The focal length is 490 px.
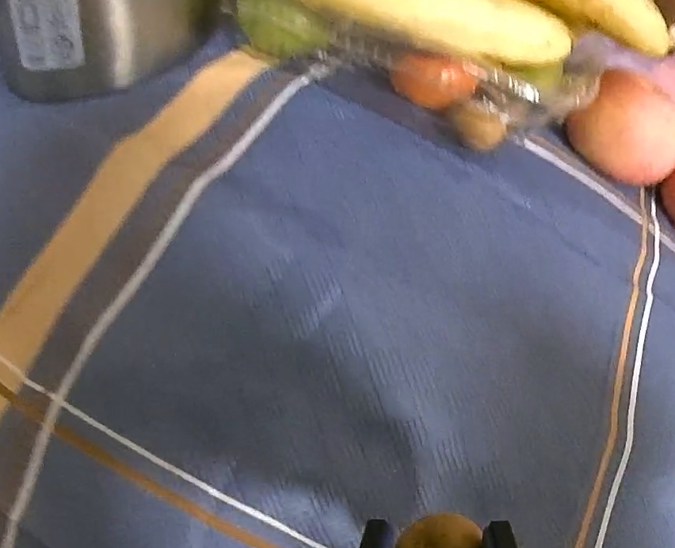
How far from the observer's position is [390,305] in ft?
0.574

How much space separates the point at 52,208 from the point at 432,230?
154mm

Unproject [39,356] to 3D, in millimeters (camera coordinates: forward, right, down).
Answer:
(143, -103, 20)

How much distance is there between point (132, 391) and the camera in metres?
0.143

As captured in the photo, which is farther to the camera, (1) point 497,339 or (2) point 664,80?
(2) point 664,80

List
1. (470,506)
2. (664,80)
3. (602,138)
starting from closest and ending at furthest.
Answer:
(470,506) < (602,138) < (664,80)

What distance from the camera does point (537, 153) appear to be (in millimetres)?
240

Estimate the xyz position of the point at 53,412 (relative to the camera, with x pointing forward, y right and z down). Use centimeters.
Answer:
(13.5, -9.4, 3.7)

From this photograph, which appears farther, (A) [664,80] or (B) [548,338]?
(A) [664,80]

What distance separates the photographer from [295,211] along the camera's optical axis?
0.616 ft

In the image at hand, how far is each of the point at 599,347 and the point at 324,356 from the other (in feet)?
0.391

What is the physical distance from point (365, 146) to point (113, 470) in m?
0.161

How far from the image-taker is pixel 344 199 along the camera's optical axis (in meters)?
0.195

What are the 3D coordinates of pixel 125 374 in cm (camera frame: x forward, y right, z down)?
(14.5, -7.0, 2.8)

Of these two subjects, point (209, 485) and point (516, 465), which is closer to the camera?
point (209, 485)

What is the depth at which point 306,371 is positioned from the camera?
157 millimetres

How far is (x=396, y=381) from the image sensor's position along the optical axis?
161mm

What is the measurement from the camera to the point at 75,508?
0.122 metres

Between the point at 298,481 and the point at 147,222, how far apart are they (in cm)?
10.9

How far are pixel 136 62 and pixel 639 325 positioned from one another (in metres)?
0.269

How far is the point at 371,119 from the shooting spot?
0.223 metres

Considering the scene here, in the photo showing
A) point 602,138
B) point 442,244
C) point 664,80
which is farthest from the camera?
point 664,80

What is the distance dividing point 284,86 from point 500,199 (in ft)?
0.378
